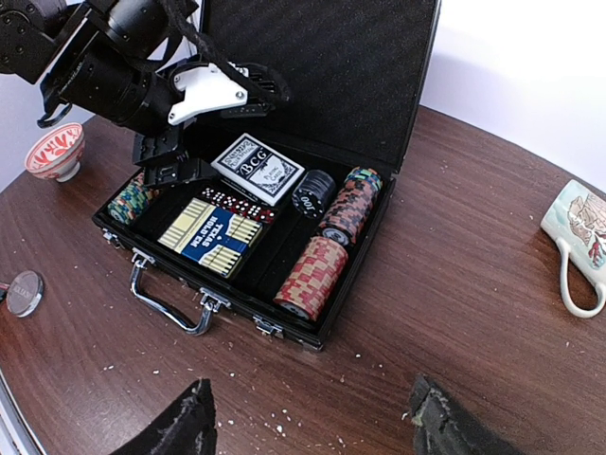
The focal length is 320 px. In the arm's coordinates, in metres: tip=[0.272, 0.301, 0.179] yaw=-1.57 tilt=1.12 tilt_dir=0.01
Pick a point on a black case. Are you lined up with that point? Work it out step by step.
Black case: pixel (352, 57)
Going straight down, the gripper lands at: (317, 431)
Gap right in the image ~ 0.047 m
Gap up in the image ~ 0.328 m
Image right, in the arm's axes = (cos(yaw), sin(yaw)) = (cos(-1.57), sin(-1.57)) = (0.001, -1.000)
Image up, in the arm's axes = (-sin(yaw), cos(yaw)) = (1.000, 0.001)
Move = gap right * image right + gap up * image up = 0.047 * (0.001, -1.000) + 0.328 * (1.000, 0.001) = (0.328, -0.047) m
Target = tip + move = (0.272, 0.301) + (0.328, -0.047) = (0.600, 0.254) m
Distance to move = sqrt(0.328**2 + (-0.047)**2) = 0.331 m
Lined up (within 0.02 m)? 0.331 >= 0.02, so no
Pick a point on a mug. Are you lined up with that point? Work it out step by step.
Mug: pixel (573, 222)
Going straight down, the gripper lands at: (317, 431)
Gap right in the image ~ 0.289 m
Gap up in the image ~ 0.160 m
Image right, in the arm's axes = (cos(yaw), sin(yaw)) = (cos(-1.57), sin(-1.57)) = (0.001, -1.000)
Image up, in the arm's axes = (-sin(yaw), cos(yaw)) = (1.000, 0.001)
Move = gap right * image right + gap up * image up = 0.289 * (0.001, -1.000) + 0.160 * (1.000, 0.001) = (0.160, -0.289) m
Target = tip + move = (0.272, 0.301) + (0.160, -0.289) = (0.432, 0.012) m
Distance to move = sqrt(0.160**2 + (-0.289)**2) = 0.330 m
Lined up (within 0.02 m)? 0.330 >= 0.02, so no
